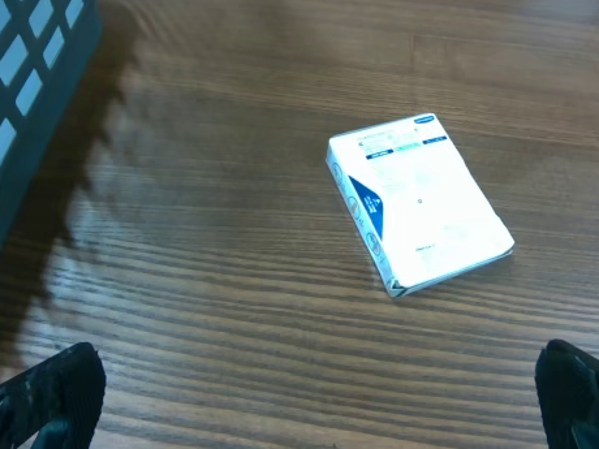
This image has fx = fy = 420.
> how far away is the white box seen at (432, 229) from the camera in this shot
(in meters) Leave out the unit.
0.249
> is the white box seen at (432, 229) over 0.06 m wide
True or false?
True.
